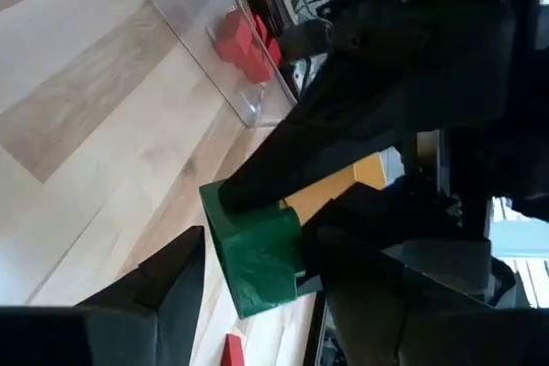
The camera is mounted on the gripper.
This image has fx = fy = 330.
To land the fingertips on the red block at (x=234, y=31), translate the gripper 0.003 m left, 0.091 m up and 0.353 m forward.
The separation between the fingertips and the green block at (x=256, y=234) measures 0.020 m.
